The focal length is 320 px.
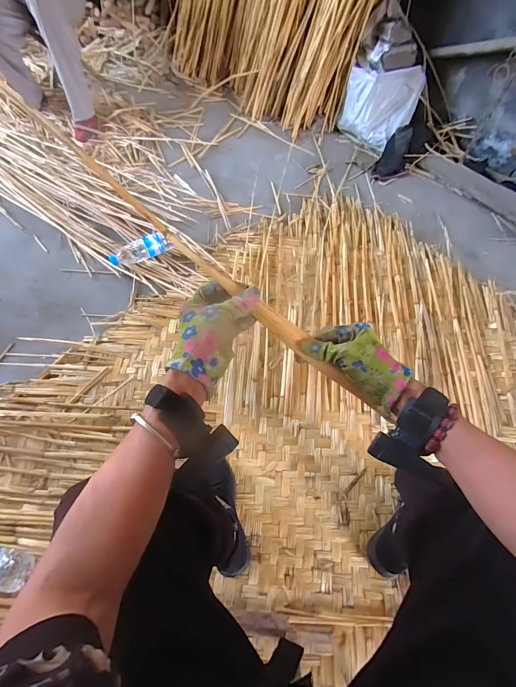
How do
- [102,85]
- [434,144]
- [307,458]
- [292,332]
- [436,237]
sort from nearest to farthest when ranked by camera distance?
[292,332]
[307,458]
[436,237]
[434,144]
[102,85]

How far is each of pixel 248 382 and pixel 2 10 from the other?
5.370 feet

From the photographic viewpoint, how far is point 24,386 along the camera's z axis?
82.2cm

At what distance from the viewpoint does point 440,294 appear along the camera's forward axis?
1.001 metres

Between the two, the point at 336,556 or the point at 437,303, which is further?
the point at 437,303

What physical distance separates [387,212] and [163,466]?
1.232m

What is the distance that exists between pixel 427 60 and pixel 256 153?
29.06 inches

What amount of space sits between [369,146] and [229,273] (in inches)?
36.02

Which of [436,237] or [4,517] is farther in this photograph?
[436,237]

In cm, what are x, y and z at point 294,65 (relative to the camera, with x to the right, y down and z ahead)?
(15.1, -116.3, 133.7)

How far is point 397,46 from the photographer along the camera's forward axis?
3.848 feet

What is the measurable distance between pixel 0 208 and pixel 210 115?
3.134 ft

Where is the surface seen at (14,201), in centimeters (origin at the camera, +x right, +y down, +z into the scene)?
(-87.2, -51.1, 114.6)

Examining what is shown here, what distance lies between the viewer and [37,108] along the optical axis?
141.4 centimetres

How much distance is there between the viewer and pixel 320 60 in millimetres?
1235

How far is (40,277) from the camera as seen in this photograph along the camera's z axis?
3.394 ft

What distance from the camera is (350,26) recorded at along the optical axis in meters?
1.158

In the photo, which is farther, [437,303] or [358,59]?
[358,59]

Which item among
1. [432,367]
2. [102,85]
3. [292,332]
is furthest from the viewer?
[102,85]

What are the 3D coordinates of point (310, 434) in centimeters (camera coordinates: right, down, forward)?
(13.1, 22.7, 80.2)

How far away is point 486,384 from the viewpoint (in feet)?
2.808

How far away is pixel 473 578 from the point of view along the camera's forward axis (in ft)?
1.014

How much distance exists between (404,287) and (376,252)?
0.163 metres
